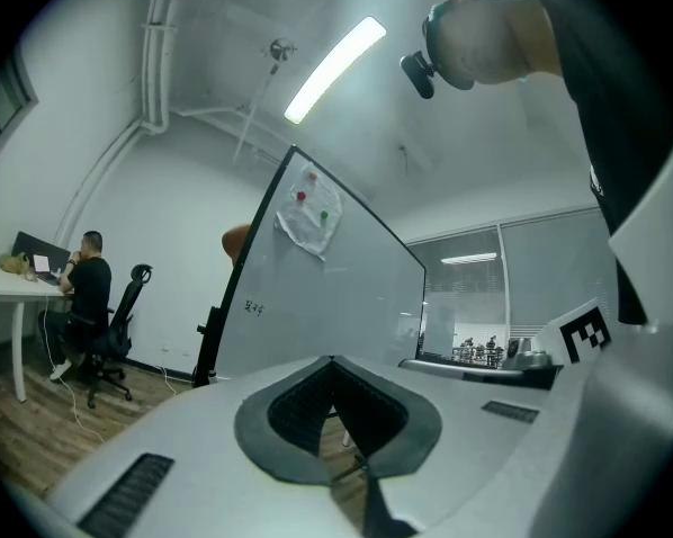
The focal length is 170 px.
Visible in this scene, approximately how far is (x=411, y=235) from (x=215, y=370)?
2.32 metres

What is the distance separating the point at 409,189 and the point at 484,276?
5.476 ft

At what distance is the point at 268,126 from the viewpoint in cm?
183.7

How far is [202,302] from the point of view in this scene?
1678 millimetres

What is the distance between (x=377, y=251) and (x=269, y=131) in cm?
237.5

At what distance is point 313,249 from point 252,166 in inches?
99.83

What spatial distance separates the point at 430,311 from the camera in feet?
5.34

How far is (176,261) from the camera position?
4.909 feet

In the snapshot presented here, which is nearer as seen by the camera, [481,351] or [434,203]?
[481,351]

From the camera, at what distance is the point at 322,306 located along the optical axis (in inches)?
20.87

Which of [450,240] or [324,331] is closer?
[324,331]

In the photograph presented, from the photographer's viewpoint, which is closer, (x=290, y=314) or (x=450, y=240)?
(x=290, y=314)

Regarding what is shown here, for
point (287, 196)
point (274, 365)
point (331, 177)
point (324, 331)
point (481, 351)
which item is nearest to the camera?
point (274, 365)

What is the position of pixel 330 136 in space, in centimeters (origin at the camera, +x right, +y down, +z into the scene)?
(-8.1, -187.6, 206.0)

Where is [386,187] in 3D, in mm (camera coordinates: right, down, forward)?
(863, -1410, 2713)

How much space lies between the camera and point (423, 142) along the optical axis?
5.978ft

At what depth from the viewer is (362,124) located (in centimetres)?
180.8

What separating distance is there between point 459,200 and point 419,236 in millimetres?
701

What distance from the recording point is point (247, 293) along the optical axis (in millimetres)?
379

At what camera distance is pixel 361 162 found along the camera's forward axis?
7.802 ft

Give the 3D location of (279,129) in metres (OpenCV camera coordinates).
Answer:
(-0.789, -1.968, 1.942)

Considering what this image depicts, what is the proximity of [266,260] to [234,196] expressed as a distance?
2.22 metres

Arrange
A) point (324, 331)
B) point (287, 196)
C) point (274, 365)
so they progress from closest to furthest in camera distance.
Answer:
1. point (274, 365)
2. point (287, 196)
3. point (324, 331)
